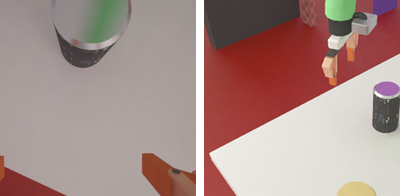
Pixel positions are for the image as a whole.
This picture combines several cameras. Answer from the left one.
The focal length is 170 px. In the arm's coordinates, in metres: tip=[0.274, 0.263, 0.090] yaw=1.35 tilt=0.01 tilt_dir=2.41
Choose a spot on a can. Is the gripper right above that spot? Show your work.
Can: at (89, 27)
Spot straight below the gripper: (73, 127)
Offset right in the picture ≈ 0.013 m
Offset up in the picture ≈ 0.106 m
Picture right, in the arm's axes = (cos(yaw), sin(yaw)) = (cos(1.35), sin(1.35)) = (0.219, 0.976)
Picture up, in the arm's axes = (-sin(yaw), cos(yaw)) = (-0.976, 0.219)
Move = offset right * picture right + offset up * picture up = 0.013 * (0.219, 0.976) + 0.106 * (-0.976, 0.219) = (-0.101, 0.036) m
Goal = tip + move = (0.274, 0.263) + (-0.101, 0.036) = (0.173, 0.299) m
Length of the move = sqrt((-0.101)^2 + 0.036^2) = 0.107 m
Lined up (within 0.02 m)? 0.107 >= 0.02, so no
